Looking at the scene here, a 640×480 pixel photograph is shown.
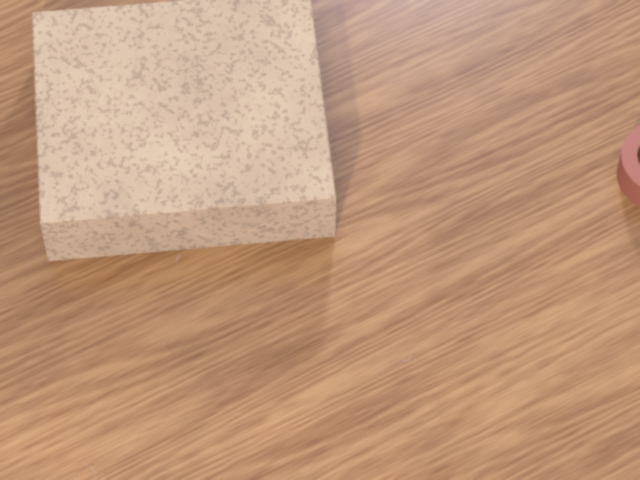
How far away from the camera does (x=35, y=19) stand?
43.60 inches

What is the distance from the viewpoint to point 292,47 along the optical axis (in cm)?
109.9

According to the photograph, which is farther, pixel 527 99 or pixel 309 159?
pixel 527 99

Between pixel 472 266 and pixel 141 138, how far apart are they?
19.0cm

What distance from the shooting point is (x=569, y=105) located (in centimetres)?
113.1

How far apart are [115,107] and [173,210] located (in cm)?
7.3

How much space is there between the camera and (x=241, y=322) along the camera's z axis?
1.06 m

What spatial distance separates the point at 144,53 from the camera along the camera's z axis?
1.10 meters

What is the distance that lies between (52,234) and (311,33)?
0.18m

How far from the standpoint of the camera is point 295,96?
108.3 centimetres

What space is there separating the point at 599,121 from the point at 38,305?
32.8 cm

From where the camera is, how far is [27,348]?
105.1 centimetres

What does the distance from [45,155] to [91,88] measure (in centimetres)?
4.8

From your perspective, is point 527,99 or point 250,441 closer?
point 250,441

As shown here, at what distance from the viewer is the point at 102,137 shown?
3.505ft

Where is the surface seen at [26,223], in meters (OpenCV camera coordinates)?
(-0.159, -0.009, 1.089)

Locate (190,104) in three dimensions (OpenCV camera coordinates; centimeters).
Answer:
(-7.0, -7.3, 108.0)

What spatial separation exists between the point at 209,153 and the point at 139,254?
0.223 ft

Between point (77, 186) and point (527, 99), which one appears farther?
point (527, 99)

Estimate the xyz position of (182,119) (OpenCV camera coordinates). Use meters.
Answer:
(-0.074, -0.065, 1.075)

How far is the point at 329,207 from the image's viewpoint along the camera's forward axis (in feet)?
3.47
